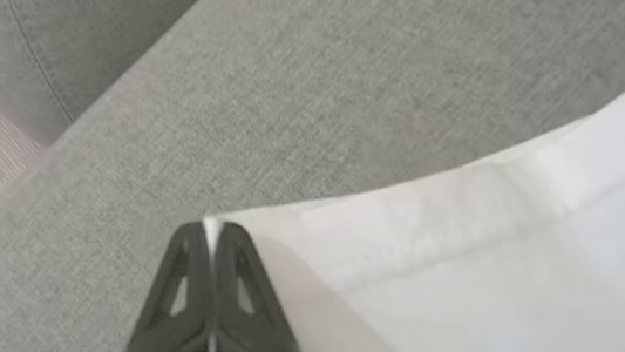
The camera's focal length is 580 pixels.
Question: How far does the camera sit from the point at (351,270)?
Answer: Approx. 14 centimetres.

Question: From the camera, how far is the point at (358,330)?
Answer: Approx. 14 centimetres.

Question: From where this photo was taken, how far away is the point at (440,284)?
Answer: Approx. 14 centimetres.

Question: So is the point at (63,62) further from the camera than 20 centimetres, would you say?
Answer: Yep.

